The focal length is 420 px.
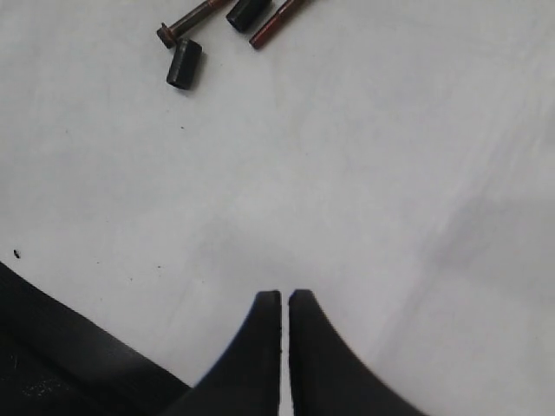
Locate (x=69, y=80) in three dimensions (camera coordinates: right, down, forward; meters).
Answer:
(-0.172, -0.090, 0.352)

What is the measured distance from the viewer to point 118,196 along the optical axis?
0.333m

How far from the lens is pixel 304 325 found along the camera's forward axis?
9.4 cm

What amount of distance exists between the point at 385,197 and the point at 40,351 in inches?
11.13

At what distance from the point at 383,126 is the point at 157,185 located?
174mm

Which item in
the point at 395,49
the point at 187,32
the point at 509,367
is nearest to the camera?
the point at 509,367

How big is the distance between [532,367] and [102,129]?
1.143 ft

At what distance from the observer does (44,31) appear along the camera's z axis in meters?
0.361

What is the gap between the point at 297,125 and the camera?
0.314 metres

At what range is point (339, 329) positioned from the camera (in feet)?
0.963

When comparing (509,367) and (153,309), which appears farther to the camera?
(153,309)

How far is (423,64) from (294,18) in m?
0.101

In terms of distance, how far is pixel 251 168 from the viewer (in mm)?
317

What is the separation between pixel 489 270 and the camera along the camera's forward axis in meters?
0.282

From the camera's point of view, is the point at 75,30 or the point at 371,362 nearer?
the point at 371,362

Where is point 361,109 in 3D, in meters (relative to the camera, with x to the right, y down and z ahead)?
(0.058, -0.058, 0.307)

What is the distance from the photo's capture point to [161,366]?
0.311 m

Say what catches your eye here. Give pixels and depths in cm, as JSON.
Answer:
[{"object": "sleeve", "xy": [183, 65], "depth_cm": 31.9}, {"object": "bolt", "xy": [187, 22], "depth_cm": 32.6}]
